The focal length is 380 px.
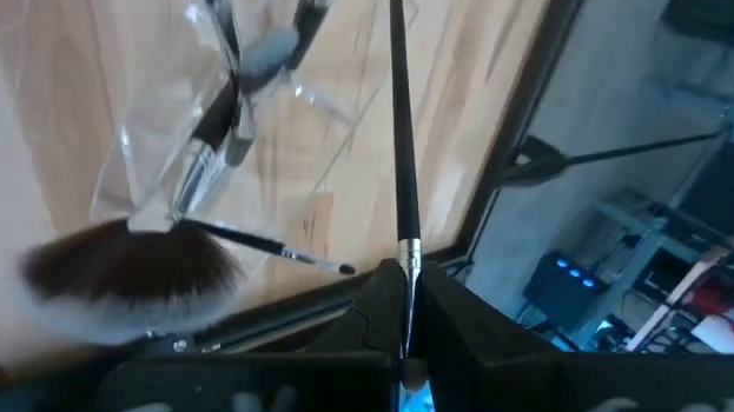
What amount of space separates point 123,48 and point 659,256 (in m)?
3.519

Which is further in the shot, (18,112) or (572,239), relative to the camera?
(572,239)

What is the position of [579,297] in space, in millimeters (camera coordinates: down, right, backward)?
(712, 1653, -2935)

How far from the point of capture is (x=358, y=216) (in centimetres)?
33.1

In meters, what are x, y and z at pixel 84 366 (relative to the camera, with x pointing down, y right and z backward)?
(0.106, -0.187, -0.252)

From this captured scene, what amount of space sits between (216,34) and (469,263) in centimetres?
35.9

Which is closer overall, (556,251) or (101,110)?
(101,110)

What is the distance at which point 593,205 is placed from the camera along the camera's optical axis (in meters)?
3.053

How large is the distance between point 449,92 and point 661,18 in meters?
2.528

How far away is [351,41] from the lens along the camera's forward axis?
239 millimetres

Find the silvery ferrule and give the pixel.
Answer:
(407, 256)

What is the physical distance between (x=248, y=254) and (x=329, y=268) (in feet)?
0.274

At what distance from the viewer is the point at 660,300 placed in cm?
274.4

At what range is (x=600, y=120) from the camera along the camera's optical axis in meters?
2.331

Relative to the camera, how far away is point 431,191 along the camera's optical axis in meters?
0.368

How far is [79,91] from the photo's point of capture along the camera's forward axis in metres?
0.177

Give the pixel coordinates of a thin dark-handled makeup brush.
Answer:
(397, 135)

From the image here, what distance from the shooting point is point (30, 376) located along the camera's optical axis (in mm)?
241

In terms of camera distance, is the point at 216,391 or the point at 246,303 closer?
the point at 216,391
